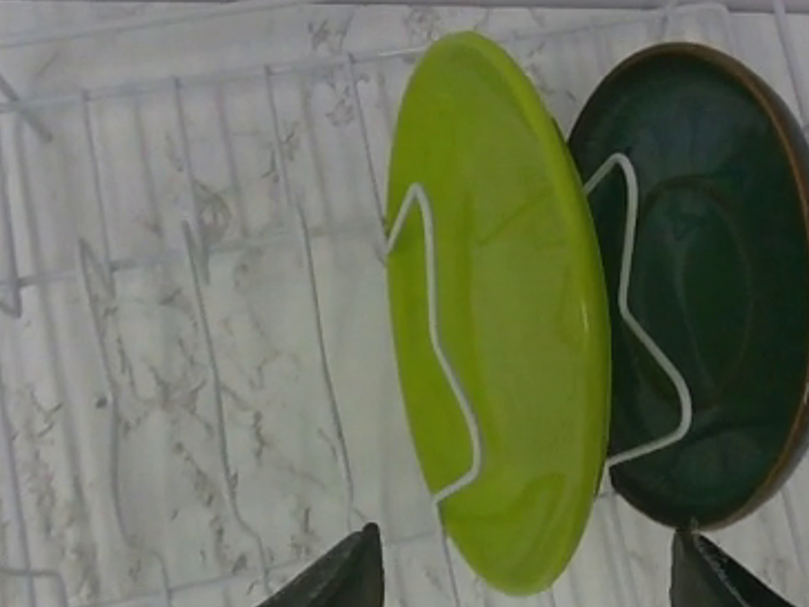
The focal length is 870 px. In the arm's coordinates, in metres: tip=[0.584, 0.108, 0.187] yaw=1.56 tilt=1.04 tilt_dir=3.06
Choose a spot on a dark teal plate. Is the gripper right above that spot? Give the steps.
Dark teal plate: pixel (718, 299)
Going straight down, the gripper lands at: (493, 564)
Offset right in the picture ≈ 0.058 m
Offset up in the picture ≈ 0.069 m
Picture right, in the arm's axes = (cos(yaw), sin(yaw)) = (cos(1.56), sin(1.56)) = (0.011, 1.000)
Picture up, in the arm's axes = (-sin(yaw), cos(yaw)) = (-1.000, 0.011)
Move = offset right · picture right + offset up · picture up = 0.058 · (0.011, 1.000) + 0.069 · (-1.000, 0.011) = (-0.068, 0.059) m
New position = tip + move = (0.584, 0.108) + (-0.068, 0.059) = (0.516, 0.167) m
Distance to move = √((-0.068)² + 0.059²) = 0.090 m
Lined up (within 0.02 m)? 0.090 ≥ 0.02, so no
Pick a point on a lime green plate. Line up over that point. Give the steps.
Lime green plate: pixel (498, 323)
Going straight down, the gripper lands at: (493, 564)
Offset right in the picture ≈ -0.001 m
Offset up in the picture ≈ 0.059 m
Picture right, in the arm's axes = (cos(yaw), sin(yaw)) = (cos(1.56), sin(1.56)) = (0.011, 1.000)
Picture up, in the arm's axes = (-sin(yaw), cos(yaw)) = (-1.000, 0.011)
Move = offset right · picture right + offset up · picture up = -0.001 · (0.011, 1.000) + 0.059 · (-1.000, 0.011) = (-0.059, 0.000) m
New position = tip + move = (0.584, 0.108) + (-0.059, 0.000) = (0.525, 0.108) m
Distance to move = √((-0.059)² + 0.000²) = 0.059 m
Lined up already (within 0.02 m)? 0.059 ≥ 0.02, so no
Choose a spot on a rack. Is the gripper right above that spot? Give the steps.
Rack: pixel (121, 343)
Going straight down, the gripper lands at: (493, 564)
Offset right in the picture ≈ -0.128 m
Offset up in the picture ≈ 0.080 m
Picture right, in the arm's axes = (cos(yaw), sin(yaw)) = (cos(1.56), sin(1.56)) = (0.011, 1.000)
Picture up, in the arm's axes = (-sin(yaw), cos(yaw)) = (-1.000, 0.011)
Move = offset right · picture right + offset up · picture up = -0.128 · (0.011, 1.000) + 0.080 · (-1.000, 0.011) = (-0.081, -0.127) m
New position = tip + move = (0.584, 0.108) + (-0.081, -0.127) = (0.503, -0.019) m
Distance to move = √((-0.081)² + (-0.127)²) = 0.151 m
Lined up (within 0.02 m)? 0.151 ≥ 0.02, so no
